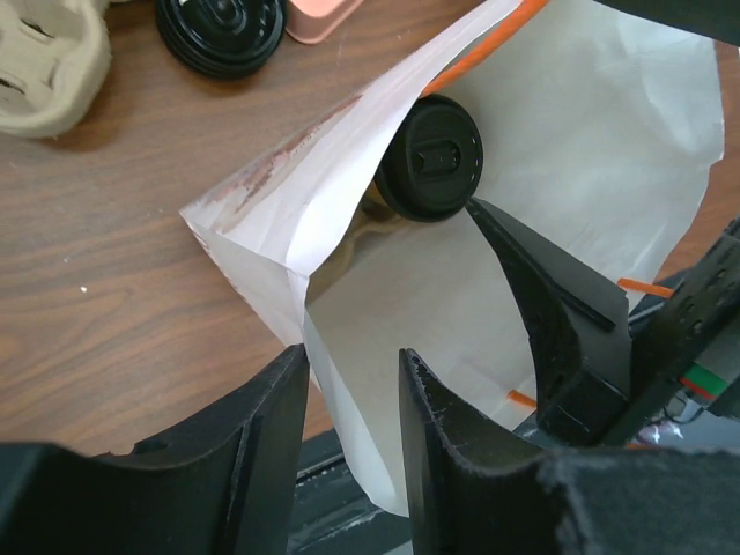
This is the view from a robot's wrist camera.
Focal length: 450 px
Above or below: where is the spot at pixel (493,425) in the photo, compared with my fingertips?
below
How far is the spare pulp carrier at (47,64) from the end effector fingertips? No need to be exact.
0.33 metres
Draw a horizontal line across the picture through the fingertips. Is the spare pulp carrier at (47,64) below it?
no
